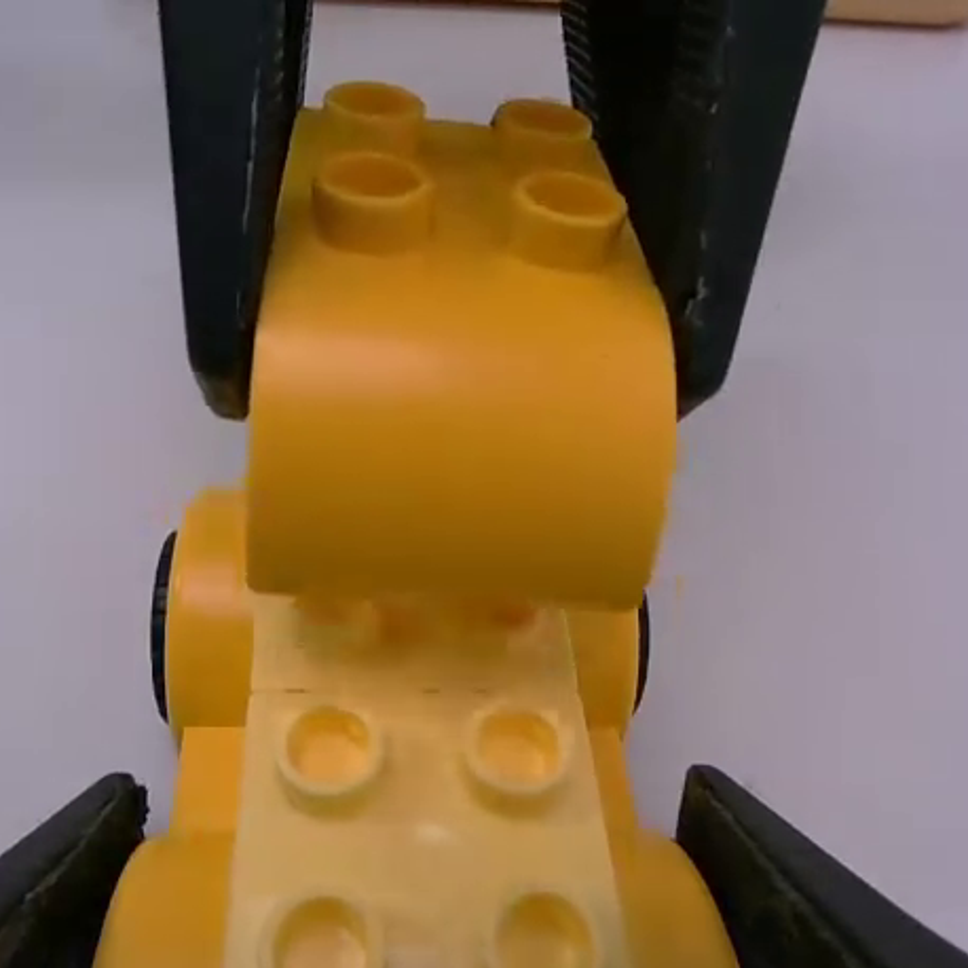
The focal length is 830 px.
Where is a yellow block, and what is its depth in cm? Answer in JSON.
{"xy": [463, 375], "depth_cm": 6.1}
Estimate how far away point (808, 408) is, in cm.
17.2
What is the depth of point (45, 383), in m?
0.166
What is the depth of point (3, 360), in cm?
17.0
